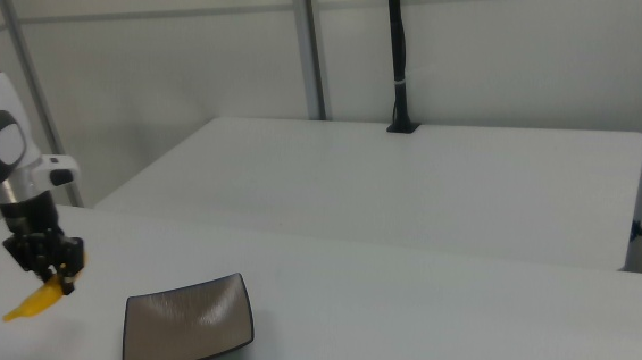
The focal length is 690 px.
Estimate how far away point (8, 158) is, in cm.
89.4
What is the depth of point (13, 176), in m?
0.967
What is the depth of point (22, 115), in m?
0.960
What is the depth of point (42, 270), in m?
1.098
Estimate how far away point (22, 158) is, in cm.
96.7
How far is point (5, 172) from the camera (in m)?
0.895
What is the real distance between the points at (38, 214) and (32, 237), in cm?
6.1
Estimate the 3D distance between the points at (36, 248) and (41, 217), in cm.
6.9
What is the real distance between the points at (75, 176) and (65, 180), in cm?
1.5
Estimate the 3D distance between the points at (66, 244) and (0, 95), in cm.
23.7
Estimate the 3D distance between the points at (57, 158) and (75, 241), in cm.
12.6
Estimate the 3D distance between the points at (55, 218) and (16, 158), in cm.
14.8
